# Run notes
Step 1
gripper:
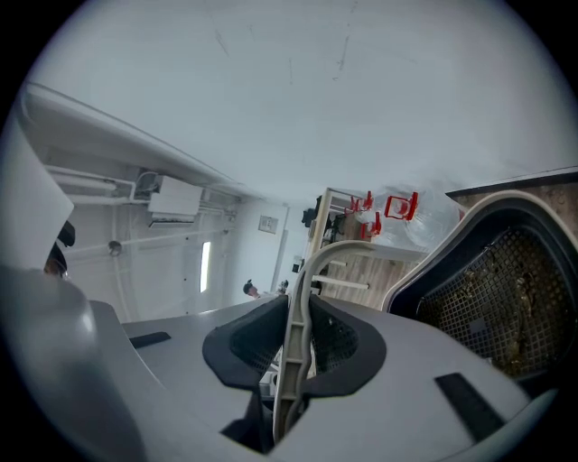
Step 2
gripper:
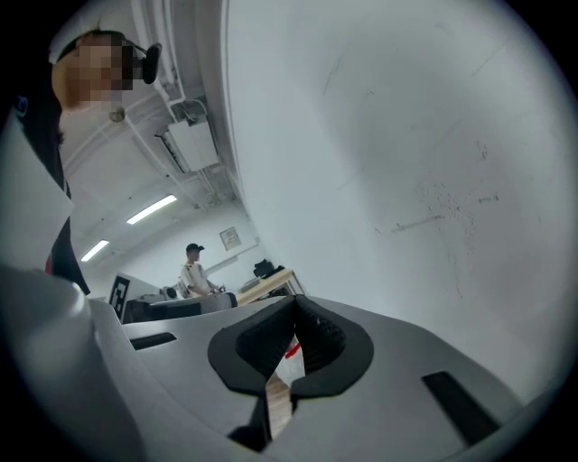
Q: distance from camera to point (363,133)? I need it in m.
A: 0.18 meters
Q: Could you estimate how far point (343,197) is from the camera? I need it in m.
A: 0.30 meters
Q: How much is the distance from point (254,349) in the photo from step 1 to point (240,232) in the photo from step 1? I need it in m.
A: 3.60 meters
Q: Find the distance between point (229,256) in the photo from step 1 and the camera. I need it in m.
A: 3.39 meters
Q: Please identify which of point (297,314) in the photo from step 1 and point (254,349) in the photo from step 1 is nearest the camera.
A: Point (254,349) in the photo from step 1
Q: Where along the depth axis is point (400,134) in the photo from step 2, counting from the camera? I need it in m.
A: 0.13 meters
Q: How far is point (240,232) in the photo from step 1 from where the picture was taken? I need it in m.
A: 3.41 meters
